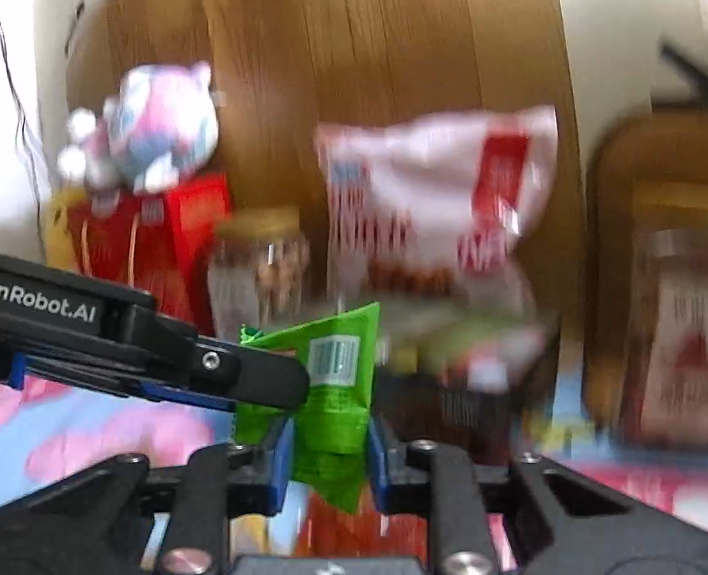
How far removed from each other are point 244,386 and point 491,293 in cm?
28.5

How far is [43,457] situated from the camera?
31.9 centimetres

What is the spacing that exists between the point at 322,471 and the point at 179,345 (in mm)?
59

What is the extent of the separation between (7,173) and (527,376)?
3.030ft

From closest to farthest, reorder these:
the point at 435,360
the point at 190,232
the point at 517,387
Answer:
1. the point at 517,387
2. the point at 435,360
3. the point at 190,232

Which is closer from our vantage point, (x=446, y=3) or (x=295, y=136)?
(x=446, y=3)

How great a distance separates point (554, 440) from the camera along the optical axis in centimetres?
30.8

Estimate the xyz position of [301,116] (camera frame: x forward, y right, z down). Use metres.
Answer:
(0.507, -0.057, -0.191)

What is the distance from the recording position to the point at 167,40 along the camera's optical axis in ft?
1.835

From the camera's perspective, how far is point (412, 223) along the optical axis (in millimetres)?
408

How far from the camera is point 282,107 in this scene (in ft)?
1.694

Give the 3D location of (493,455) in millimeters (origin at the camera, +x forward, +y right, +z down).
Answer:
(235, 75, 88)

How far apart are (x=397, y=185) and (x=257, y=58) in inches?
9.94

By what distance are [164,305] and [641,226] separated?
18.21 inches

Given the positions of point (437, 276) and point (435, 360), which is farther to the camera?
point (437, 276)

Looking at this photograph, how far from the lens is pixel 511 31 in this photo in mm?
380

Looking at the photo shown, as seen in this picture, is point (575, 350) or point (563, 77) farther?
point (575, 350)

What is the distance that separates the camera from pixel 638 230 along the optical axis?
0.879 feet

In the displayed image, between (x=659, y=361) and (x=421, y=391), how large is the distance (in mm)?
155

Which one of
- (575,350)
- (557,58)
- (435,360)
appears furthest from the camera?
(575,350)

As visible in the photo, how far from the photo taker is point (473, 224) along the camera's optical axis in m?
0.393

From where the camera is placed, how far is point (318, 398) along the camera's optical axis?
14.6 cm

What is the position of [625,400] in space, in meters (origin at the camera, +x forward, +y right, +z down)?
(0.278, 0.184, 0.073)
